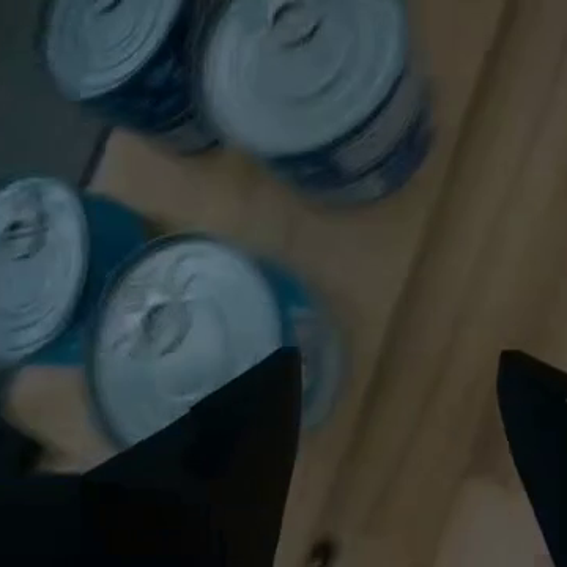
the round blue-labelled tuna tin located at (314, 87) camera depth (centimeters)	17.4
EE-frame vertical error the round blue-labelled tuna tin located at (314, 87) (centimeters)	6.0 up
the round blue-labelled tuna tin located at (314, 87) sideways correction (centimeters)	2.7 to the left
